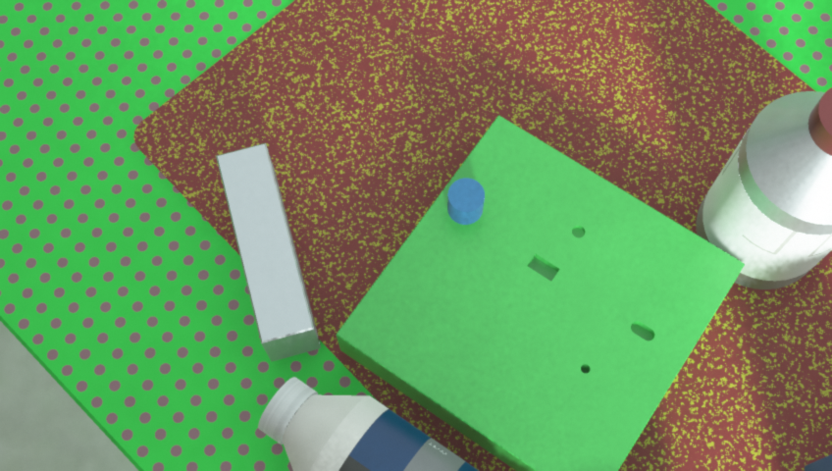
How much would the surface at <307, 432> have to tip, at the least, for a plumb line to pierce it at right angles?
35°
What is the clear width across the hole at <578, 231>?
0.7 centimeters
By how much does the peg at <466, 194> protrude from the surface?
1.7 centimeters
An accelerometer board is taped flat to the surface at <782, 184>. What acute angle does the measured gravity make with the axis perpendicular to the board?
53°
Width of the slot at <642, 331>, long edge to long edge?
0.7 centimeters
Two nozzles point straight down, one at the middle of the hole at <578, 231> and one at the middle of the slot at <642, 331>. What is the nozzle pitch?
6.0 centimeters
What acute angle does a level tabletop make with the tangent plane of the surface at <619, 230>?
0°
